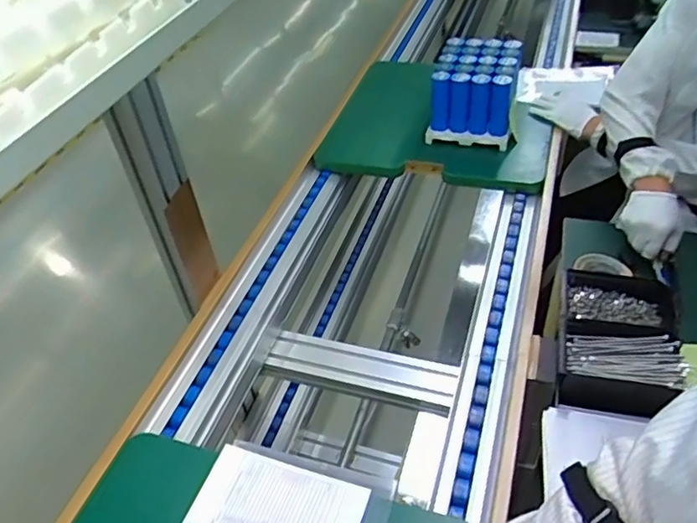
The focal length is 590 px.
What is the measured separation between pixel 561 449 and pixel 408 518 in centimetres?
27.0

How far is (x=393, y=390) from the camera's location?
3.373ft

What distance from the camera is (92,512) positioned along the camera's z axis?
801mm

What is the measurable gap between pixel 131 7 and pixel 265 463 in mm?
569

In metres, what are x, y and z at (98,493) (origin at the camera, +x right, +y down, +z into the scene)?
(-0.341, 0.316, 0.808)

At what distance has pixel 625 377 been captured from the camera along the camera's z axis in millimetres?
818

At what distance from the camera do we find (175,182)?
90.1cm

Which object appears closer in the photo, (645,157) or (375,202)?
(645,157)

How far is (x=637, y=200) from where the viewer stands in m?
1.02

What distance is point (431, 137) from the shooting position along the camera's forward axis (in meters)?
1.31

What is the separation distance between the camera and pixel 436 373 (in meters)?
1.03

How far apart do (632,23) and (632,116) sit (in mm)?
643

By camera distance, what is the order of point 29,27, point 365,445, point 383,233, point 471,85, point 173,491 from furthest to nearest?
point 383,233 > point 365,445 > point 471,85 > point 173,491 > point 29,27

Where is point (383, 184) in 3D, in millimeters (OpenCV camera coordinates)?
(79, -174, 1343)

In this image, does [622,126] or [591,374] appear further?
[622,126]

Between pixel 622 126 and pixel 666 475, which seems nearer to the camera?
pixel 666 475

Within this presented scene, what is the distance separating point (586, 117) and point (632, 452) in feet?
3.30

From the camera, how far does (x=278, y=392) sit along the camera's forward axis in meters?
1.33

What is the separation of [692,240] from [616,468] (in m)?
0.74

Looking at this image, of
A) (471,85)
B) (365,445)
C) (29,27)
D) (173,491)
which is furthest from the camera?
(365,445)

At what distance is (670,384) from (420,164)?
676mm

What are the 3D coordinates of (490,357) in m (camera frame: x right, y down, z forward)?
(0.224, 0.151, 0.936)

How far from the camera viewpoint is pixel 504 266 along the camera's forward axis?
1064 mm
